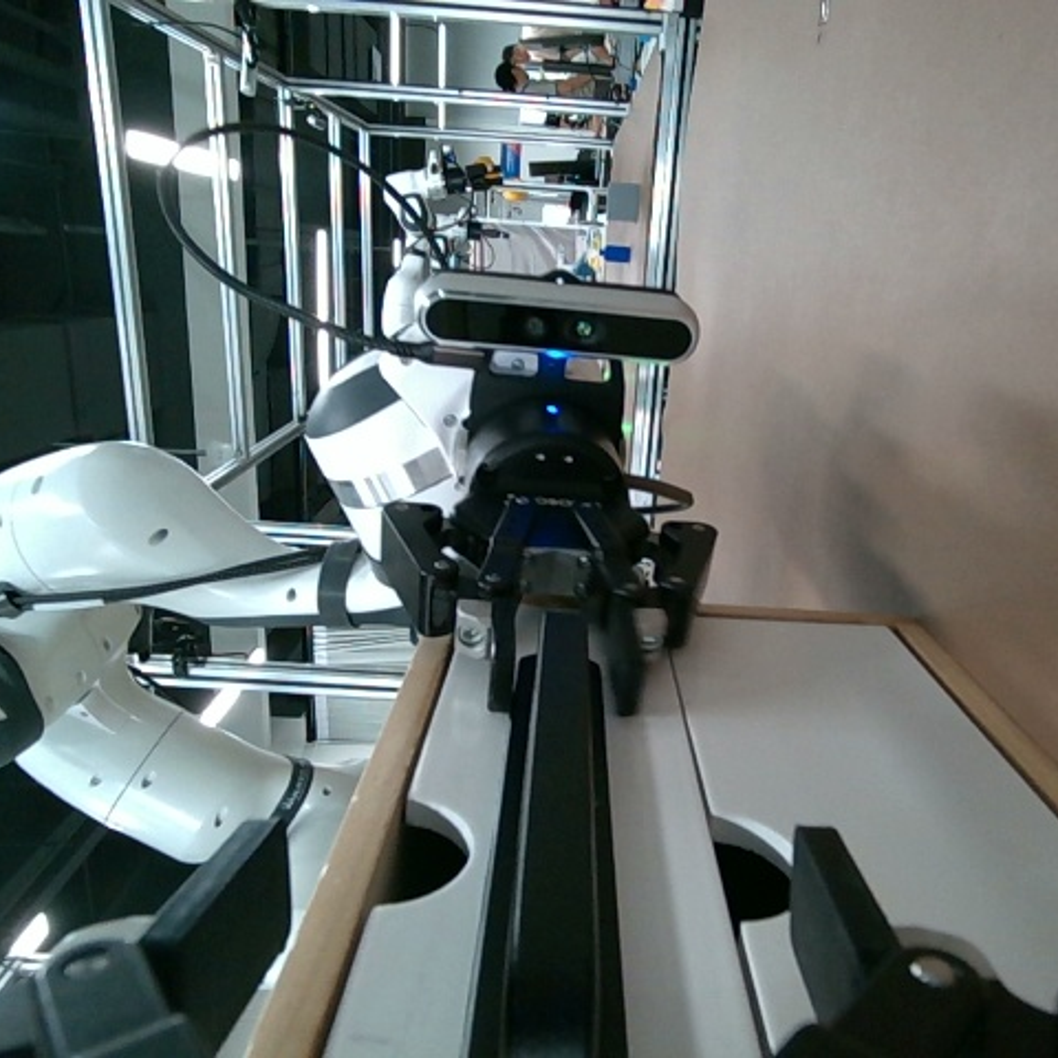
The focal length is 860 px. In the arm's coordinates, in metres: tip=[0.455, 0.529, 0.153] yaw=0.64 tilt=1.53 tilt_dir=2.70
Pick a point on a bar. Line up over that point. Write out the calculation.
Bar: pixel (563, 862)
Where the gripper would land: (548, 842)
Gap right in the picture ~ -0.004 m
Gap up in the picture ~ -0.002 m
Picture right, in the arm's axes = (cos(yaw), sin(yaw)) = (cos(0.64), sin(0.64)) = (0.802, 0.597)
Picture up, in the arm's axes = (-sin(yaw), cos(yaw)) = (-0.597, 0.802)
Move = gap right * picture right + gap up * picture up = -0.004 * (0.802, 0.597) + (-0.002) * (-0.597, 0.802) = (-0.002, -0.004) m
New position = tip + move = (0.455, 0.529) + (-0.002, -0.004) = (0.453, 0.525) m
Length of the move = sqrt((-0.002)**2 + (-0.004)**2) = 0.004 m
Lined up already (within 0.02 m)? 0.004 < 0.02, so yes
